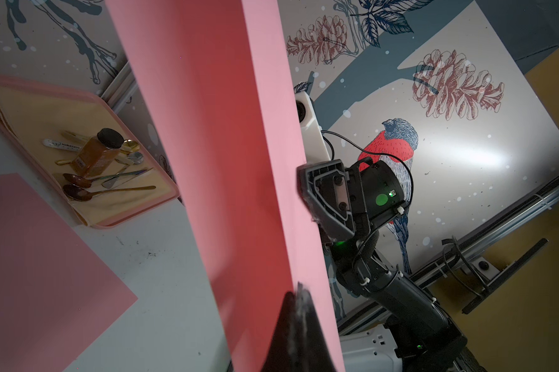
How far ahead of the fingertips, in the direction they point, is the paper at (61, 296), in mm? Around 150 mm.
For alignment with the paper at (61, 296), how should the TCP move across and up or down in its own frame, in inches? Left 14.0 in; down 8.2 in.
